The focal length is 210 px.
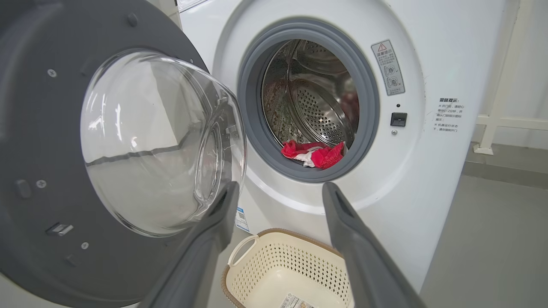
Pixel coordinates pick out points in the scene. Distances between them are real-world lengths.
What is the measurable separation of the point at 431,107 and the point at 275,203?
1.415 feet

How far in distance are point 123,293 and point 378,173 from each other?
0.45 m

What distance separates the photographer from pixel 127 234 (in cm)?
27.0

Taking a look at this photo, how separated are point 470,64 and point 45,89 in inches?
18.50

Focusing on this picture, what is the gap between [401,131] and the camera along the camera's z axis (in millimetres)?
348

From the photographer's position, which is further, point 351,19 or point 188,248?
point 351,19

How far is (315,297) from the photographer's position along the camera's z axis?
57.6cm

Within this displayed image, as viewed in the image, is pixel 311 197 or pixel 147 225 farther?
pixel 311 197

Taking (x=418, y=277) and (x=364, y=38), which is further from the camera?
(x=418, y=277)

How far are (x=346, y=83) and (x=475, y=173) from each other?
80.1 cm

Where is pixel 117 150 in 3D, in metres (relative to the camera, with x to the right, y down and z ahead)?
(-0.186, -0.025, 0.250)

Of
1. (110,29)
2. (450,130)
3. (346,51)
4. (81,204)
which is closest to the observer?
(81,204)

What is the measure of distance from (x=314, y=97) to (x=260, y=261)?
60.8 cm

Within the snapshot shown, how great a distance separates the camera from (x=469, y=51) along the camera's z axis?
245mm

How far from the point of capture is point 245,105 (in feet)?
1.75

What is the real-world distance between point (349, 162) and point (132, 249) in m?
0.40

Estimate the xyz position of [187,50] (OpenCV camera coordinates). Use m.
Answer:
(-0.165, -0.236, 0.405)

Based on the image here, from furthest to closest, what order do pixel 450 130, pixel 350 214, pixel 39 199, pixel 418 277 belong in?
1. pixel 418 277
2. pixel 450 130
3. pixel 39 199
4. pixel 350 214

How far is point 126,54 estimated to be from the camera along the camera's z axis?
26.7 centimetres

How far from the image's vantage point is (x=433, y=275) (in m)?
0.58

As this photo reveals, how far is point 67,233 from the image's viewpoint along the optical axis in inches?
8.02

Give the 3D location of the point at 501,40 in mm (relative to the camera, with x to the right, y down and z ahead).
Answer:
(269, -154, 227)

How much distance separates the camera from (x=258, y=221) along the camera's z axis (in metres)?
0.71
